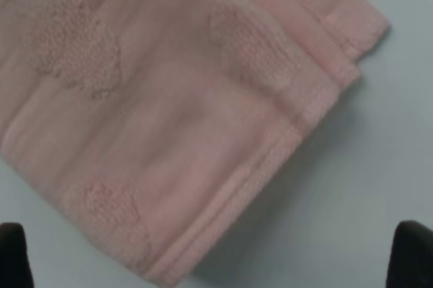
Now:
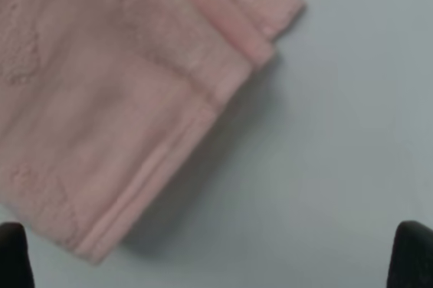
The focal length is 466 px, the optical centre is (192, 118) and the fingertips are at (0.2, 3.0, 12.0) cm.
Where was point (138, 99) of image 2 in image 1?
[220, 118]
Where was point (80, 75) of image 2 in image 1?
[161, 92]
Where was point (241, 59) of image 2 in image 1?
[330, 81]
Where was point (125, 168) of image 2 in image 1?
[204, 189]
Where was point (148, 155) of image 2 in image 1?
[228, 176]
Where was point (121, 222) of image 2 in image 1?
[197, 246]
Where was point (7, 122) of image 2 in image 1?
[84, 137]
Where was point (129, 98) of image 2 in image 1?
[210, 117]
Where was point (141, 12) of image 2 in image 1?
[229, 31]
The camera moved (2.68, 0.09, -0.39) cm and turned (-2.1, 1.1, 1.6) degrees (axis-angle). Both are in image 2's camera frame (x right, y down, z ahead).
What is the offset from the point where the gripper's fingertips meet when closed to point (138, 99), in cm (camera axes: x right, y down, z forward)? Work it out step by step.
In image 1: (220, 118)
Lens distortion: small
Without the rotation = (220, 118) rotated by (2.1, -1.1, -1.6) degrees = (211, 100)
Shift in x = 211 - 138 = 73 px
Pixels from centre = 211 - 192 = 19 px
Depth = (focal length * move right - pixels from centre * move ahead) / shift = (466 * 2.68 - 19 * (-0.39)) / 73 = (1248.88 - (-7.41)) / 73 = 1256.29 / 73 = 17.2 cm
Right of the camera = (x - centre x) * depth / focal length = (138 - 192) * 17.2 / 466 = -2.0 cm
Down from the camera = (y - centre y) * depth / focal length = (99 - 118) * 17.2 / 466 = -0.7 cm
Offset = (right, down, depth) - fingertips = (-2.0, -0.7, 17.2) - (0.2, 3.0, 12.0) = (-2.2, -3.7, 5.2) cm
Between the fingers? no
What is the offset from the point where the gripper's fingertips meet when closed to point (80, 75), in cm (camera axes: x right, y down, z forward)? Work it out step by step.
In image 1: (161, 92)
Lens distortion: small
Without the rotation = (161, 92) rotated by (2.1, -1.1, -1.6) degrees = (151, 76)
Shift in x = 151 - 80 = 71 px
Pixels from centre = 151 - 192 = -41 px
Depth = (focal length * move right - pixels from centre * move ahead) / shift = (466 * 2.68 - (-41) * (-0.39)) / 71 = (1248.88 - 15.99) / 71 = 1232.89 / 71 = 17.4 cm
Right of the camera = (x - centre x) * depth / focal length = (80 - 192) * 17.4 / 466 = -4.2 cm
Down from the camera = (y - centre y) * depth / focal length = (75 - 118) * 17.4 / 466 = -1.6 cm
Offset = (right, down, depth) - fingertips = (-4.2, -1.6, 17.4) - (0.2, 3.0, 12.0) = (-4.4, -4.6, 5.4) cm
Between the fingers? no
